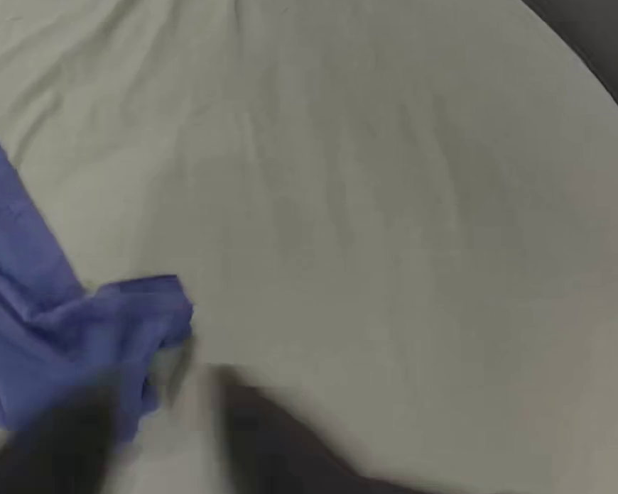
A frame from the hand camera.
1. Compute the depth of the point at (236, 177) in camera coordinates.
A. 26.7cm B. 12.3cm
A
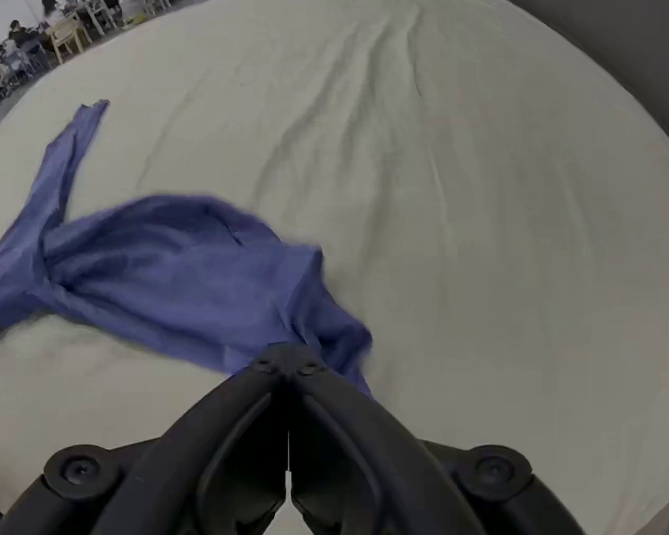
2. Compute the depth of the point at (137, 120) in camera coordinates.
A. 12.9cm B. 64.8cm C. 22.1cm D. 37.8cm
D
